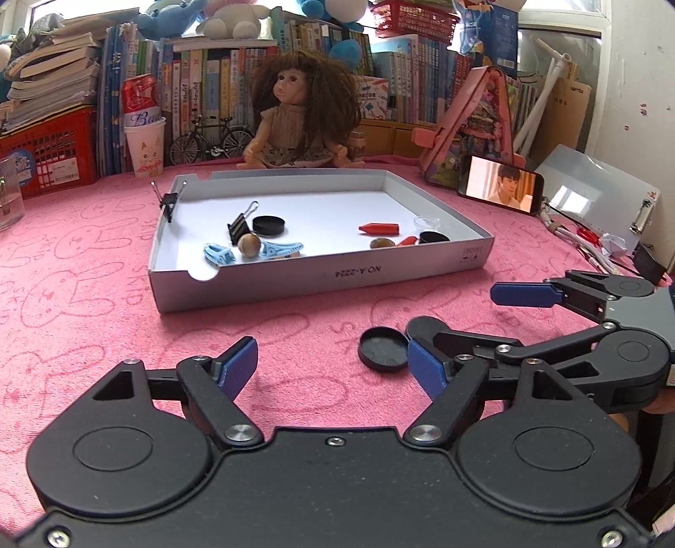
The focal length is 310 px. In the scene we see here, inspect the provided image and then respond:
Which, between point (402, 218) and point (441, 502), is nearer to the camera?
point (441, 502)

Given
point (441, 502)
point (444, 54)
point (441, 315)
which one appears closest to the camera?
point (441, 502)

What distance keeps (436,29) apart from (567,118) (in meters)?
0.41

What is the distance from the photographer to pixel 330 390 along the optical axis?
162 mm

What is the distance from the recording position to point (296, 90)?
1.523 feet

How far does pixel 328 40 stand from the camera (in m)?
0.56

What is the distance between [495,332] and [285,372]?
0.16 metres

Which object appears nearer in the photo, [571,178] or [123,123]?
[123,123]

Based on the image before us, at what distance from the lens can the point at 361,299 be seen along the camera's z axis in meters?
0.23

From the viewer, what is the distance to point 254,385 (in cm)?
15.8

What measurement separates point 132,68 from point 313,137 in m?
0.37

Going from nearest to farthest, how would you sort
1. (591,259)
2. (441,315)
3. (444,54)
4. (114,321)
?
(114,321) < (441,315) < (591,259) < (444,54)

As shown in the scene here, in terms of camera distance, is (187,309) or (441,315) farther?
(441,315)

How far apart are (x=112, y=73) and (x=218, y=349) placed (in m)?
0.55

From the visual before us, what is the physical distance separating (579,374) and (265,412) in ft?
0.50

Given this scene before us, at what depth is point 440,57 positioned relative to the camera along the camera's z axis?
2.057 feet

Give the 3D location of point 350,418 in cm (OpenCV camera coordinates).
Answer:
(0.7, 7.8, 14.8)

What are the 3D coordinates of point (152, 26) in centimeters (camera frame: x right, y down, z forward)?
(-35.8, -46.9, 39.8)

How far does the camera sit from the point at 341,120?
0.50 m

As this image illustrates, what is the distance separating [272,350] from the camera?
181mm

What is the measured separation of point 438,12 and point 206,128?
2.017ft

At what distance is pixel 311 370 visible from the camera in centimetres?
17.3

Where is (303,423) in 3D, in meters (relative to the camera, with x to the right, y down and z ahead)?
(-0.016, 0.078, 0.143)
